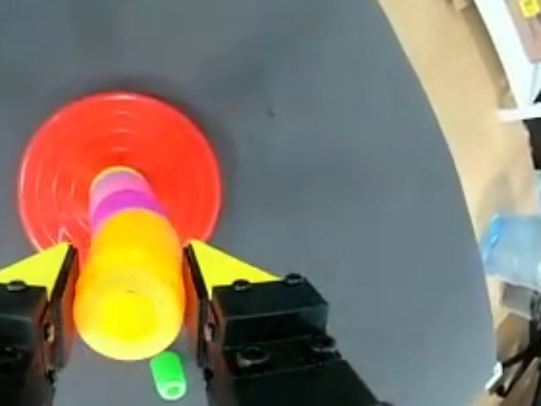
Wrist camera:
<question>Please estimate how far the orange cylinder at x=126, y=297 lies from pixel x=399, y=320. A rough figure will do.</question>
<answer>~18 inches</answer>
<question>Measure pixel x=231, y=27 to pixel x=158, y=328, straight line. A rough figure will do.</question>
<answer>~13 inches</answer>
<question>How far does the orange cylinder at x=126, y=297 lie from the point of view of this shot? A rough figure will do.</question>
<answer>~3 inches</answer>
